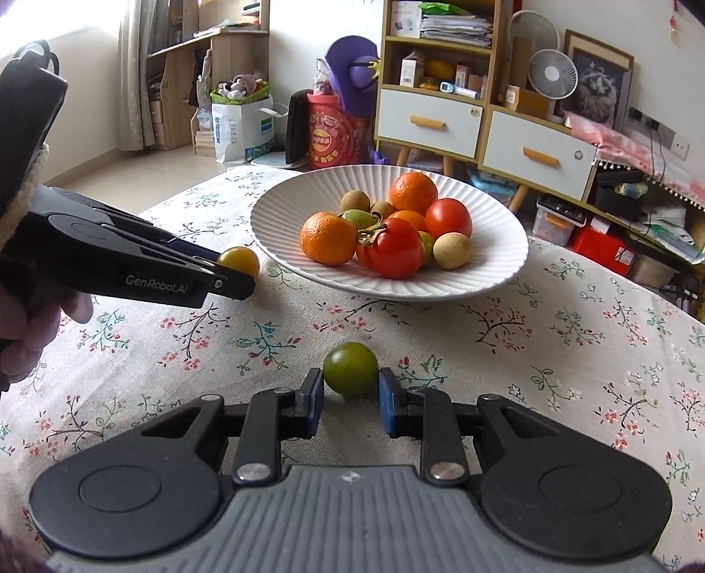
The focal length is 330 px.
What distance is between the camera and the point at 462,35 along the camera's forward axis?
71.0cm

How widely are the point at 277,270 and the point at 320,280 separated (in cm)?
8.7

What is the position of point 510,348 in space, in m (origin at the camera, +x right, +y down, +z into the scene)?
(0.103, 0.031, 0.191)

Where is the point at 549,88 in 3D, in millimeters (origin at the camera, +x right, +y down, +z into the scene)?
(657, -694, 760)

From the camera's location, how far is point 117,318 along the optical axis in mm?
194

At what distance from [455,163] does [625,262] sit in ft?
2.31

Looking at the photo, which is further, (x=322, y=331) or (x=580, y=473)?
(x=322, y=331)

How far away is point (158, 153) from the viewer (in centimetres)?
166.7

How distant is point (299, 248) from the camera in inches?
8.40

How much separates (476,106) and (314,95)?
63.7 centimetres

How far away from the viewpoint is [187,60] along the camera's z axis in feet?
4.82

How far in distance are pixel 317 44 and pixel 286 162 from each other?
0.62 m

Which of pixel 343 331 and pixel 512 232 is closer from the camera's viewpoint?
pixel 343 331

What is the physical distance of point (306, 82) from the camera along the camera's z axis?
132.5cm

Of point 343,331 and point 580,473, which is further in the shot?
point 343,331

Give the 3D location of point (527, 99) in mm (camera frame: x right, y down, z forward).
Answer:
(544, -612, 757)

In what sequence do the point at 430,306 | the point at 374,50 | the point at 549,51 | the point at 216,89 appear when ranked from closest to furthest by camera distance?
the point at 430,306, the point at 549,51, the point at 374,50, the point at 216,89

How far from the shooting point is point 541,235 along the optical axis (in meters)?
1.00

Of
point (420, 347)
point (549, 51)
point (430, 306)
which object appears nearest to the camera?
point (420, 347)

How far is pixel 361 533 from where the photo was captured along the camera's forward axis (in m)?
0.04

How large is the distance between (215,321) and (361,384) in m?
0.11

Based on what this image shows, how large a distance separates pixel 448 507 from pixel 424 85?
118.3 cm

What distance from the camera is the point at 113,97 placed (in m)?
1.41
